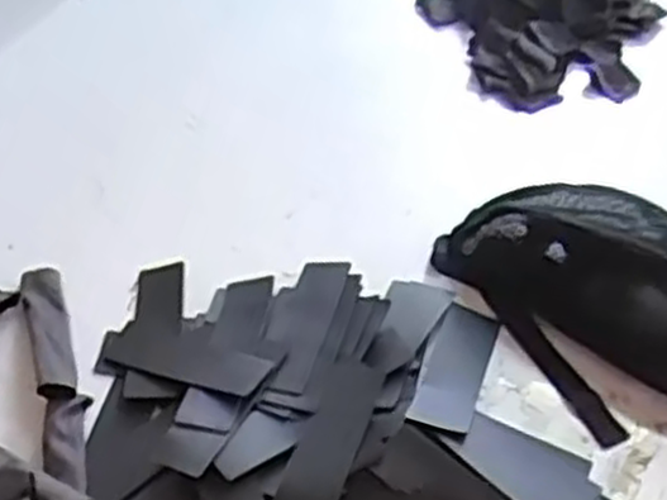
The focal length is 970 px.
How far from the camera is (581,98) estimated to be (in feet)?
3.613

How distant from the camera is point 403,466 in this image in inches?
28.34

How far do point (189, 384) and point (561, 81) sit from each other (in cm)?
55.9

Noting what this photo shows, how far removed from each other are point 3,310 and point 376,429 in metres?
0.353

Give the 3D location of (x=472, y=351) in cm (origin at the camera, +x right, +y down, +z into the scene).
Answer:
(11.8, 8.8, 84.6)

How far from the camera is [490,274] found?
0.893 metres

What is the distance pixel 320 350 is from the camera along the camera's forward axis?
80.8 centimetres

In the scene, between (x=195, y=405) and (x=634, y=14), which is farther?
(x=634, y=14)

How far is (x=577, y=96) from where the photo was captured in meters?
1.103

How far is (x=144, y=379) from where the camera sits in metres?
0.800

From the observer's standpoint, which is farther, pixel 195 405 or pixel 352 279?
pixel 352 279

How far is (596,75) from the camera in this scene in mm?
1104

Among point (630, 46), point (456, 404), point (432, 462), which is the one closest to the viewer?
point (432, 462)

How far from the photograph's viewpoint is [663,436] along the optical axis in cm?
79.9

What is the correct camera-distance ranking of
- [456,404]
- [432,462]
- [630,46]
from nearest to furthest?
[432,462] → [456,404] → [630,46]

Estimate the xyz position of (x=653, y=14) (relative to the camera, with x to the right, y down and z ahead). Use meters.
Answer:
(0.355, -0.260, 1.178)

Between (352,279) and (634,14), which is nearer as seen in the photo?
(352,279)

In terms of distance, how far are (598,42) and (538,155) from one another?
0.437 feet

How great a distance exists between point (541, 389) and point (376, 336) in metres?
0.142

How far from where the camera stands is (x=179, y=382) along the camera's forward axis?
2.591 ft

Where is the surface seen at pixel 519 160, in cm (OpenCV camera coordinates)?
(20.4, -9.7, 113.1)

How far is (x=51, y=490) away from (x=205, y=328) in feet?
0.717

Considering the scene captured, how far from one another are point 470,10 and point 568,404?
52.4 cm
